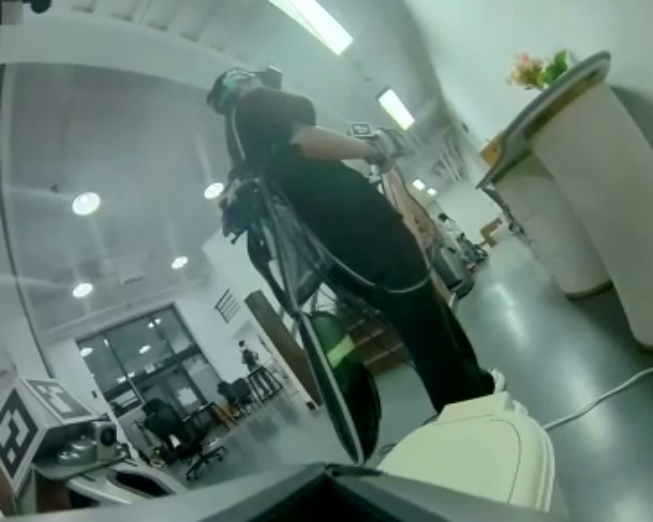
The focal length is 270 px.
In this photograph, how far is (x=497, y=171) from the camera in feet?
3.948

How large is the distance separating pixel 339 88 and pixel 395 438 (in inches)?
133.67

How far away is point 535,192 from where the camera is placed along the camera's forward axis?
1133mm

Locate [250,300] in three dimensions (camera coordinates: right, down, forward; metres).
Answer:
(-0.755, 0.372, 2.594)

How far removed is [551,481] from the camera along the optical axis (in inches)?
6.09

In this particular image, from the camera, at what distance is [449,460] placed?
22.6cm

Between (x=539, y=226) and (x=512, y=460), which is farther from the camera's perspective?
(x=539, y=226)

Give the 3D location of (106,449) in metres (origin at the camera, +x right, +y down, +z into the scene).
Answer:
(-0.196, 0.151, 0.157)

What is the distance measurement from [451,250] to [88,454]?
3.523 metres

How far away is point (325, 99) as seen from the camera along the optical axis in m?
2.993

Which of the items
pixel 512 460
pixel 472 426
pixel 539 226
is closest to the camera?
pixel 512 460

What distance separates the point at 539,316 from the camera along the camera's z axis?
1269 mm

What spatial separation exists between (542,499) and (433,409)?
115.4 cm

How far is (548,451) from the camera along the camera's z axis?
18.6 cm

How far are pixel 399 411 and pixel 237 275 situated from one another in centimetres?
210.0

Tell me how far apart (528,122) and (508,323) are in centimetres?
130.2

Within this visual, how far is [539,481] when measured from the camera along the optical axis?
0.498 ft

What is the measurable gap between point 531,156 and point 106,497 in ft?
5.340

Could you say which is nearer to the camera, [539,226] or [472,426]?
[472,426]

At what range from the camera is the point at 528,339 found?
1132mm

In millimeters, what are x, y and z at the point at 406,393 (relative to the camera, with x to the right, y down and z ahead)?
(511, 814, 1507)

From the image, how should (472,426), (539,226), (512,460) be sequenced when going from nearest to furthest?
(512,460) → (472,426) → (539,226)
